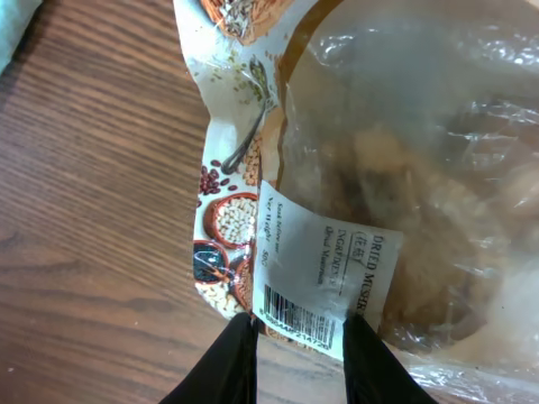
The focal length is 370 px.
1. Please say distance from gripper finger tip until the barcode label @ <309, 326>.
3 mm
